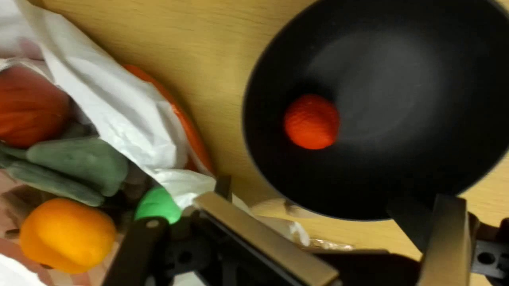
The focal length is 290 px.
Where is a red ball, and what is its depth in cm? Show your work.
Location: (311, 122)
Opposite edges: (283, 122), (339, 122)
Apparent size = 339 - 283 = 56 px
Real size: about 4.3 cm
Depth = focal length * real size / apparent size = 290 * 4.3 / 56 = 22.3 cm
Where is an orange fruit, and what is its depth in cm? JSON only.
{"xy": [67, 236], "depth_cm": 23.7}
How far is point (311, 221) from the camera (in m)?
0.344
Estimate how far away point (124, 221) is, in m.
0.284
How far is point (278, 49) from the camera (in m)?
0.193
